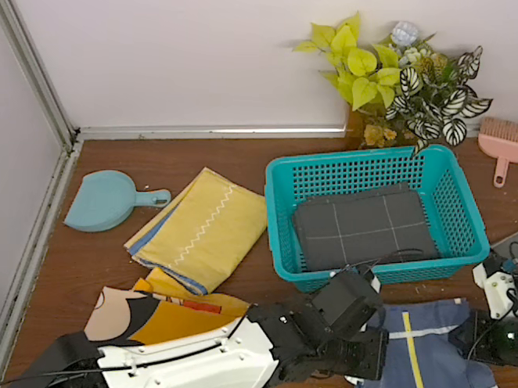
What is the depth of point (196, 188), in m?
1.123
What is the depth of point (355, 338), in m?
0.684
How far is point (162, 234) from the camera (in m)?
1.061
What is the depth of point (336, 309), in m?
0.638
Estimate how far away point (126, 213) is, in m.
1.077
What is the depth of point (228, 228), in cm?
106.4
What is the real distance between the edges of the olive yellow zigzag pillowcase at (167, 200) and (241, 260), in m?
0.200
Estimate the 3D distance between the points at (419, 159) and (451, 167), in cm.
6.3
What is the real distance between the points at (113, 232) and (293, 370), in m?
0.599
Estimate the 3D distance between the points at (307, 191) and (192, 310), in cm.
31.5
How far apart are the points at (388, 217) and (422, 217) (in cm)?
6.6
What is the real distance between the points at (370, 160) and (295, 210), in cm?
17.0
